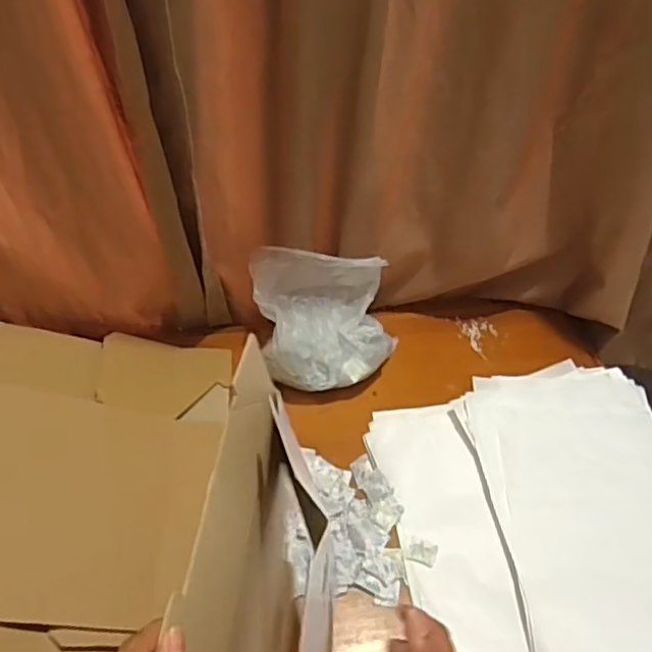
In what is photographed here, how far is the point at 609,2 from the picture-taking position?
0.68 m

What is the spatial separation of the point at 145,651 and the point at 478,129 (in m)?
0.65

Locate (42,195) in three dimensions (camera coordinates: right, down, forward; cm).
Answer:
(-34.2, -15.8, 75.2)

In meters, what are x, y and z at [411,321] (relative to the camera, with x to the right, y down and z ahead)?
(0.140, -0.008, 1.036)

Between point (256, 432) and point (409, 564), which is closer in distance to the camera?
point (256, 432)

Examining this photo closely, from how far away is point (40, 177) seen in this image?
0.73 m

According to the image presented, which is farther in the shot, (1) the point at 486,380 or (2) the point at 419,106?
(1) the point at 486,380

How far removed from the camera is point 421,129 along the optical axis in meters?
0.78

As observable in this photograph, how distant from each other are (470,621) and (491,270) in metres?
0.49

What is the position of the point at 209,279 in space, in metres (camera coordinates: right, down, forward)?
(-0.168, -0.067, 0.904)

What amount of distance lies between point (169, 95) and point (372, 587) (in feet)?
1.96

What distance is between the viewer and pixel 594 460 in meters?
0.85

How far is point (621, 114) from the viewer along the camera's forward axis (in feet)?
2.41

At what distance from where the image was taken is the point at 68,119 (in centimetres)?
66.8

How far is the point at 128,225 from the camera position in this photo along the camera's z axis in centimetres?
81.6

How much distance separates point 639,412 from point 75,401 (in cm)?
77.0

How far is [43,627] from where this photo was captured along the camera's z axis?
67.2 centimetres

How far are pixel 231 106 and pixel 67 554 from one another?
0.55m

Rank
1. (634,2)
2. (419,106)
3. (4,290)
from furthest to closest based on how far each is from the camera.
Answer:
(4,290)
(419,106)
(634,2)

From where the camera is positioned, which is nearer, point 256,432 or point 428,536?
point 256,432

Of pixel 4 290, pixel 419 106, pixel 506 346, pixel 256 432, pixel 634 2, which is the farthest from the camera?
pixel 506 346

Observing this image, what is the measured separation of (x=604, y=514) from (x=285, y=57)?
67.2cm

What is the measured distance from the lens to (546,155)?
85.5 centimetres
